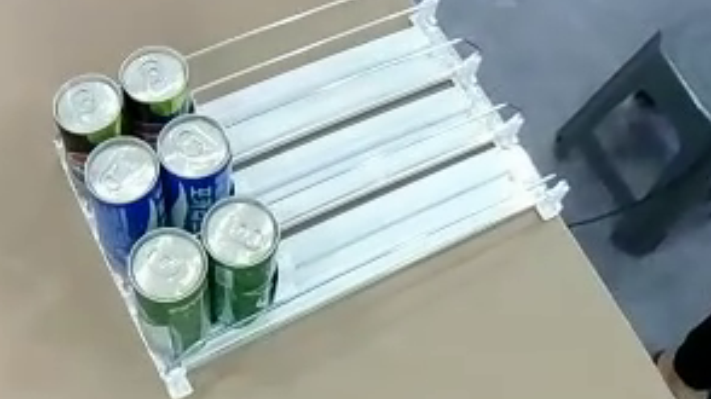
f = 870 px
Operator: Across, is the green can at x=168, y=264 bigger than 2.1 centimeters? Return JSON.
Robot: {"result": true}
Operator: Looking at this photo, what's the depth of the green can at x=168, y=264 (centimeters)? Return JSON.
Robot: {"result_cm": 54.7}
